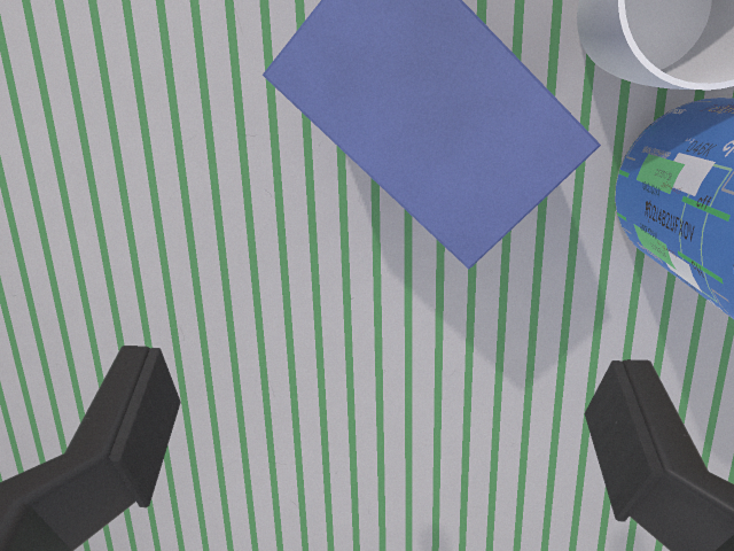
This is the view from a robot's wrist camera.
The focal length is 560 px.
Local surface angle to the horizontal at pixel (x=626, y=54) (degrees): 90
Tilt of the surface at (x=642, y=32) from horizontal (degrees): 0
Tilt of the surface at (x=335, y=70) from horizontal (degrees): 0
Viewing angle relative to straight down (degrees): 19
